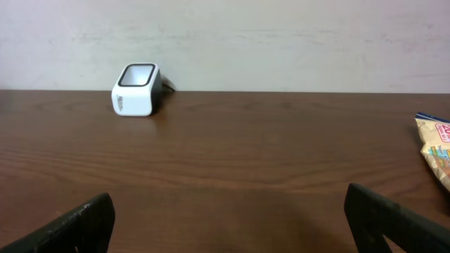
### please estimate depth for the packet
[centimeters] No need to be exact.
37 cm

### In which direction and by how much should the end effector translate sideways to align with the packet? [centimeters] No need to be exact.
right 35 cm

